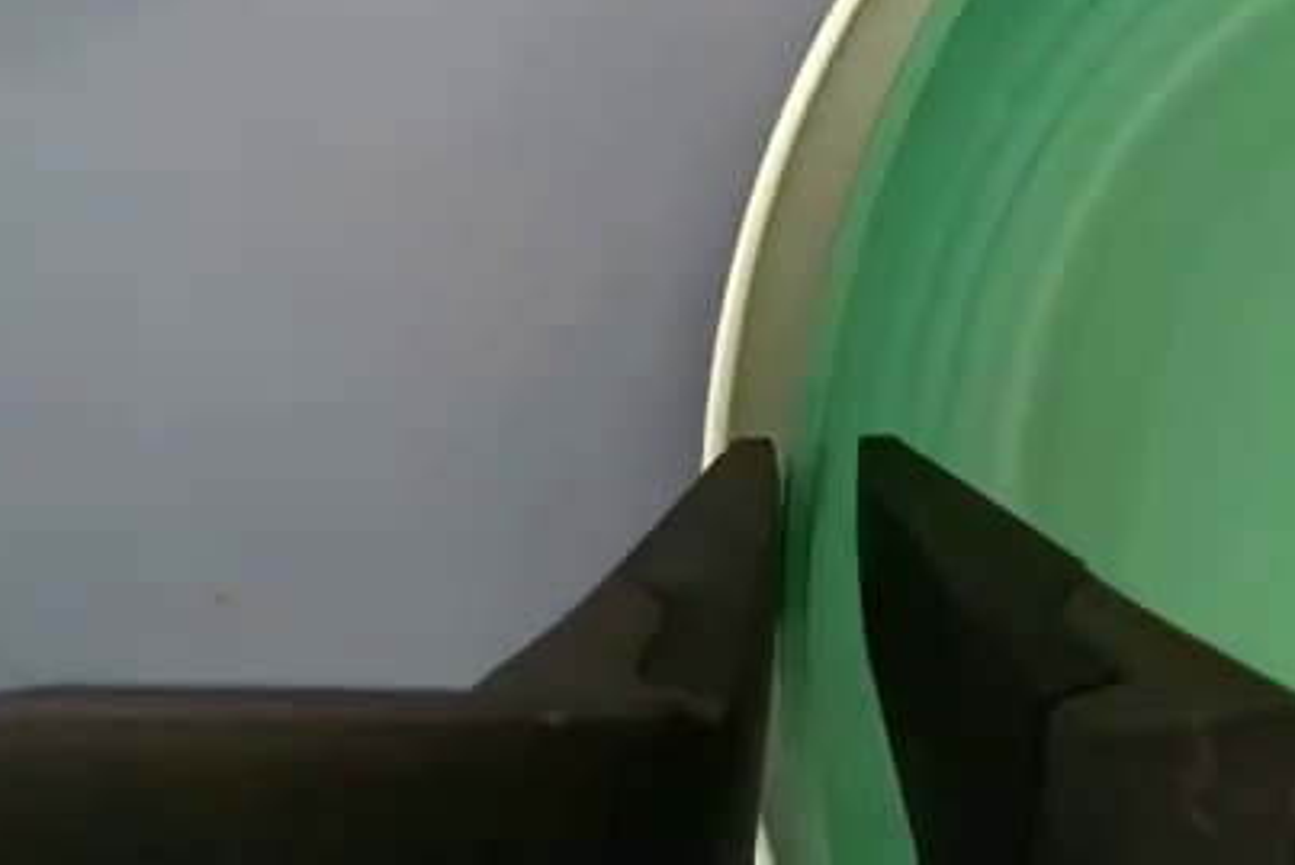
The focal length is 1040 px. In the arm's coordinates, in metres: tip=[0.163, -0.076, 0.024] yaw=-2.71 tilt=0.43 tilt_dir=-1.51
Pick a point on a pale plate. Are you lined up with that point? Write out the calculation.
Pale plate: at (769, 319)
Spot straight below the gripper: (740, 445)
Offset right in the picture ≈ -0.001 m
Offset up in the picture ≈ 0.017 m
Picture right, in the arm's axes = (cos(yaw), sin(yaw)) = (cos(-2.71), sin(-2.71)) = (-0.908, -0.418)
Picture up, in the arm's axes = (-sin(yaw), cos(yaw)) = (0.418, -0.908)
Move = offset right × picture right + offset up × picture up = -0.001 × (-0.908, -0.418) + 0.017 × (0.418, -0.908) = (0.008, -0.015) m
Target = tip + move = (0.163, -0.076) + (0.008, -0.015) = (0.171, -0.091) m
Length of the move = √(0.008² + (-0.015)²) = 0.017 m
Lined up (within 0.02 m)? 0.017 < 0.02, so yes
